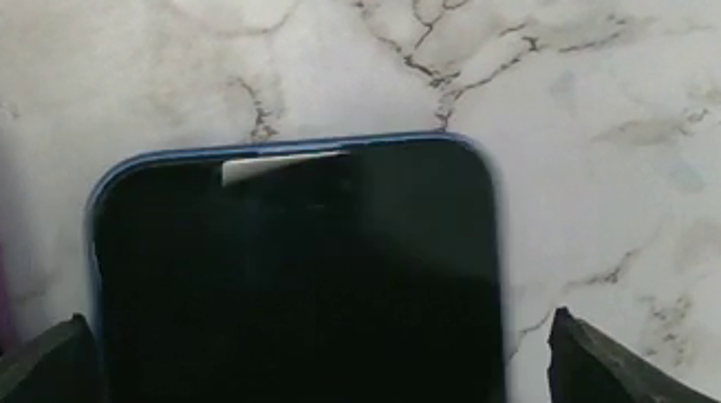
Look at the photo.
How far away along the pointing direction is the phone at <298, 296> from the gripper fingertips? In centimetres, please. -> Only counting the approach direction, the phone at <298, 296> is forward of the fingertip plane by 0.9 centimeters.
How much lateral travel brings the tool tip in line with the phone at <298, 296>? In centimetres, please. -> Measured left/right from the fingertips, the phone at <298, 296> sits 0.4 centimeters left.
